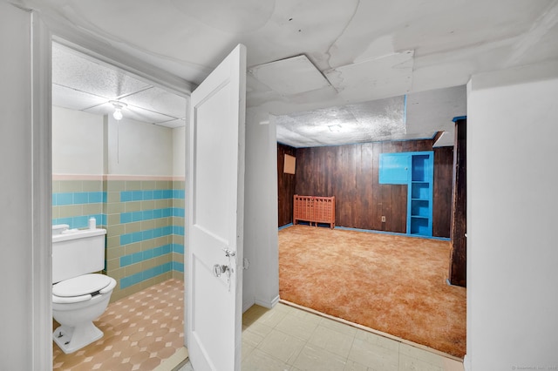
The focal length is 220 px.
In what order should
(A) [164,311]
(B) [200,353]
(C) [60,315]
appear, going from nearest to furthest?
(B) [200,353] → (C) [60,315] → (A) [164,311]

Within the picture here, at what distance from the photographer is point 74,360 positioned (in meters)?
1.53

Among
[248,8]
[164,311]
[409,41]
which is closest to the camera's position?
[248,8]

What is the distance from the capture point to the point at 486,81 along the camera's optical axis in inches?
49.3

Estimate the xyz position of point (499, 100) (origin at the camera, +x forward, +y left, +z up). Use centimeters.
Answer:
(123, -121, 47)

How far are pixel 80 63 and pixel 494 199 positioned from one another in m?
2.42

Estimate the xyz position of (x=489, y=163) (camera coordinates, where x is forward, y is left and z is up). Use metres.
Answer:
(1.25, -1.17, 0.12)

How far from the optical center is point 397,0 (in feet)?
2.57

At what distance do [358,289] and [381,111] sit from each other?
1.99 metres

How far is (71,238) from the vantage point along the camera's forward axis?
1.96 m

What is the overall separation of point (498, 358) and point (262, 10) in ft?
6.83

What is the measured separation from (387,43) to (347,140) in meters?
3.52

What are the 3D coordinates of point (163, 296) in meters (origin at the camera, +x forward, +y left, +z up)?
(2.36, 1.22, -1.17)

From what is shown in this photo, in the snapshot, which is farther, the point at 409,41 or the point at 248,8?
the point at 409,41

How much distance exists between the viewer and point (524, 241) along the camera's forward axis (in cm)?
119

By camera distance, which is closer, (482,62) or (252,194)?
(482,62)

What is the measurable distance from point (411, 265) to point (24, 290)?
361 cm

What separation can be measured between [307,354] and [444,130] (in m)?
3.20

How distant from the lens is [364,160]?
4855mm

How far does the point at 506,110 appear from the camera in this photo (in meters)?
1.21

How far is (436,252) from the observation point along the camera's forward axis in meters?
3.53

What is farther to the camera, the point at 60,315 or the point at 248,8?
the point at 60,315

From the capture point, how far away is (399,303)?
2.13m
